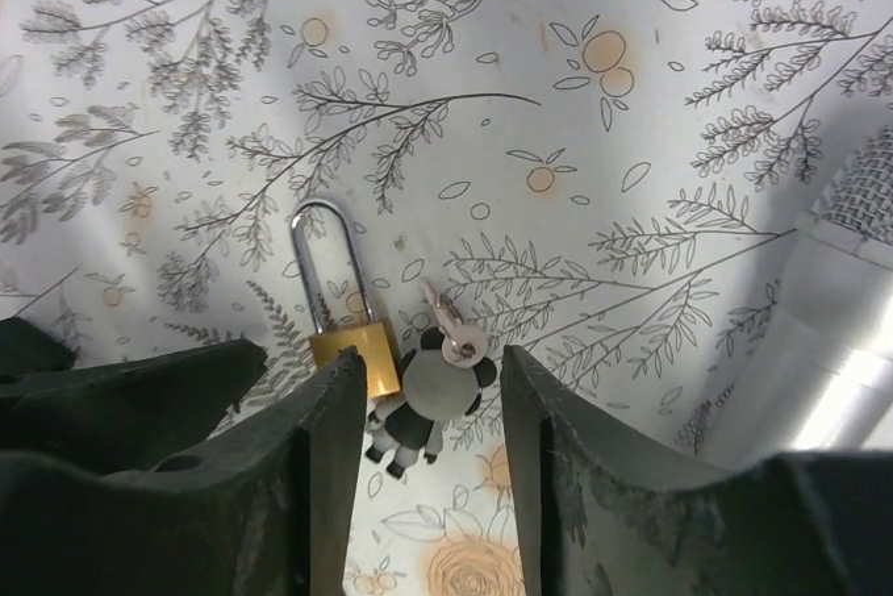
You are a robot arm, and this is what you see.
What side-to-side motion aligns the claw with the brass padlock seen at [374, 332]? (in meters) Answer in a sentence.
Centering the tool tip on the brass padlock seen at [374, 332] calls for a sideways translation of 0.021 meters to the left.
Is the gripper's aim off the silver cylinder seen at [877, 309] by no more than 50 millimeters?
No
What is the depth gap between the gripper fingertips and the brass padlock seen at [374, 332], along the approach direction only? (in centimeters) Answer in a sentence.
The forward offset of the brass padlock seen at [374, 332] from the gripper's fingertips along the gripper's pointing direction is 3.5 centimeters.
